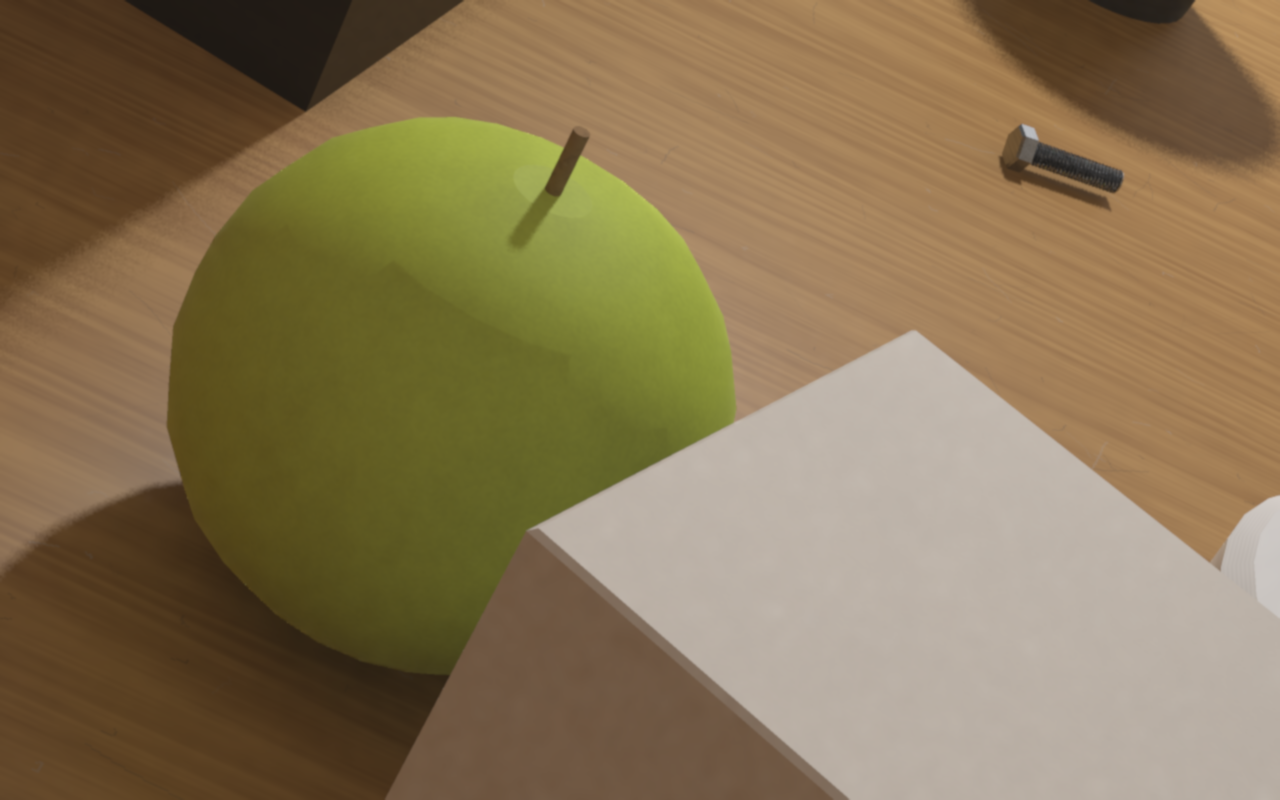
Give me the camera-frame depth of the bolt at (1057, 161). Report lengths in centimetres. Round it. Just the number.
61
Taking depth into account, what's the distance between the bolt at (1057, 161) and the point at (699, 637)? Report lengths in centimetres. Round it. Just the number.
35
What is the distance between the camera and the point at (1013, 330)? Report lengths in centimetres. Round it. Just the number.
55
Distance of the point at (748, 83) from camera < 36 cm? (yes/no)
no
